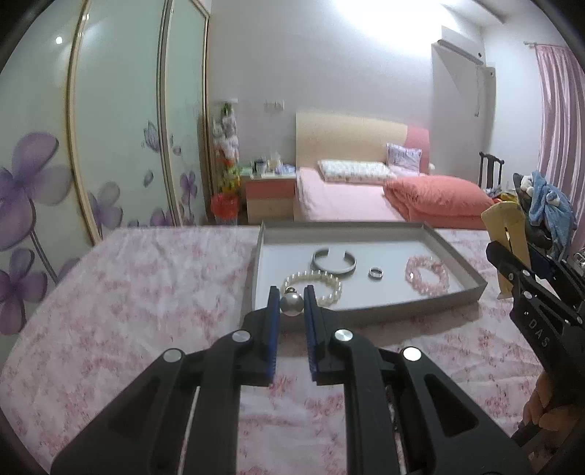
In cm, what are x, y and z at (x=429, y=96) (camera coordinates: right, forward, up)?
(151.9, 175.8, 156.3)

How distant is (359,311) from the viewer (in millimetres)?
213

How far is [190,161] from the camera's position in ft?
5.368

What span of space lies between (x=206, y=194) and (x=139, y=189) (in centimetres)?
105.3

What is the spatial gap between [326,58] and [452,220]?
181.8cm

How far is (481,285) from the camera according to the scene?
0.729 ft

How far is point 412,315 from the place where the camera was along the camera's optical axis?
228 millimetres

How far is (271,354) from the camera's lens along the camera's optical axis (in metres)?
0.067

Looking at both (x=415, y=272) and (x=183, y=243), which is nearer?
(x=415, y=272)

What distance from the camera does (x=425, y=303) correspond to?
21.9 centimetres

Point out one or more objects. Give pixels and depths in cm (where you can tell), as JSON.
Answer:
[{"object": "ring", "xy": [376, 272]}, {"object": "pink bead bracelet", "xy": [427, 276]}, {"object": "silver cuff", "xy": [335, 259], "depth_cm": 34.4}, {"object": "grey tray", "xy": [369, 313], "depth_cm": 21.7}, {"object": "pearl earring", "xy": [291, 305], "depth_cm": 11.6}, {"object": "pink floral cloth", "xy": [128, 292], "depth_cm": 25.8}]

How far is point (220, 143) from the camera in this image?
71.59 inches

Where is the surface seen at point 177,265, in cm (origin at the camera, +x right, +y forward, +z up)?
(-18.4, 32.5, -4.3)

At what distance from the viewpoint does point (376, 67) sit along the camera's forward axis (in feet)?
5.405

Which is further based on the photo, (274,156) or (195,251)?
(274,156)

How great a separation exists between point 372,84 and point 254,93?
3.817ft

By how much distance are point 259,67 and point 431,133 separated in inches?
76.26

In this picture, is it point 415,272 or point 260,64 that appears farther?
point 260,64
